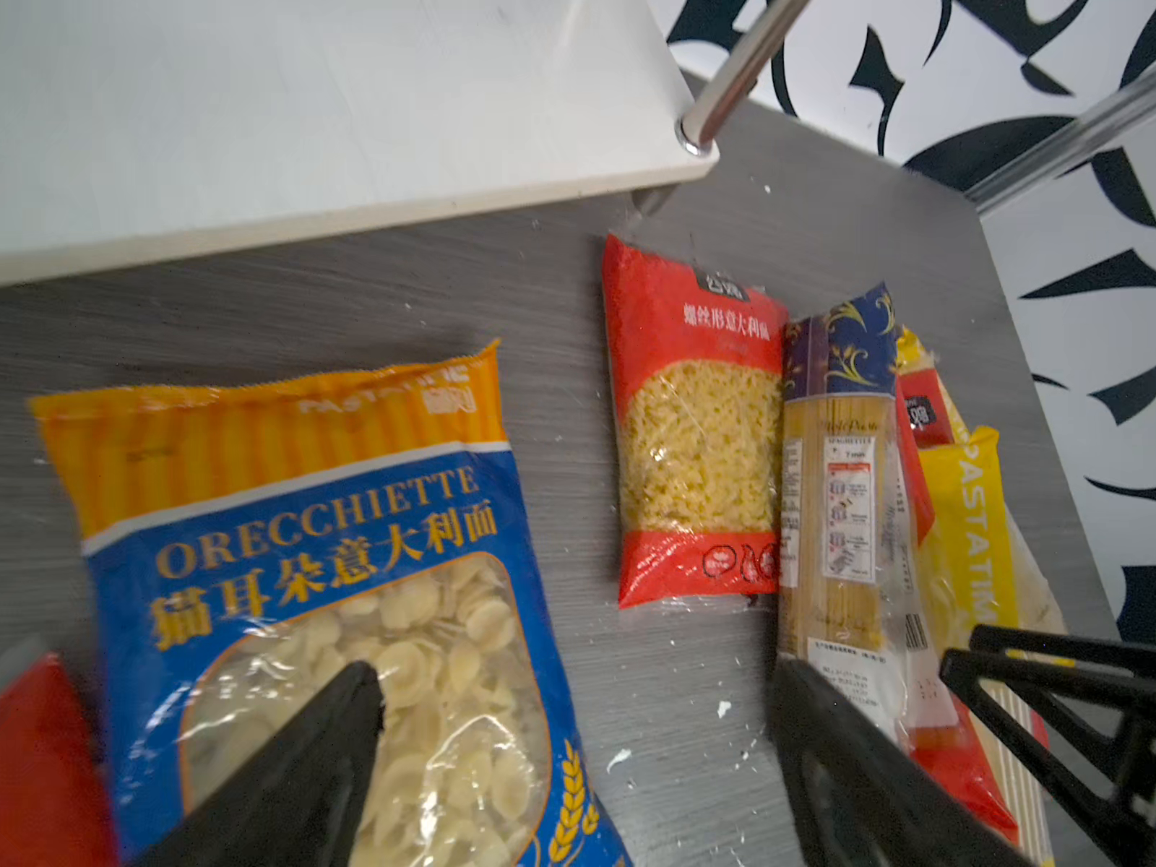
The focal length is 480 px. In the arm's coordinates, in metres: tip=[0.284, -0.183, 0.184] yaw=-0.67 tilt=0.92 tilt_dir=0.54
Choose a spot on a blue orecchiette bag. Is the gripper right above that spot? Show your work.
Blue orecchiette bag: pixel (310, 527)
Spot straight below the gripper: (445, 654)
Offset right in the picture ≈ -0.057 m
Offset up in the picture ≈ 0.044 m
Picture right, in the arm's axes = (cos(yaw), sin(yaw)) = (cos(-0.67), sin(-0.67)) = (0.784, -0.621)
Picture up, in the arm's axes = (-sin(yaw), cos(yaw)) = (0.621, 0.784)
Move = offset right × picture right + offset up × picture up = -0.057 × (0.784, -0.621) + 0.044 × (0.621, 0.784) = (-0.017, 0.070) m
Target = tip + move = (0.284, -0.183) + (-0.017, 0.070) = (0.267, -0.113) m
Length of the move = √((-0.017)² + 0.070²) = 0.072 m
Lined up (within 0.02 m)? 0.072 ≥ 0.02, so no
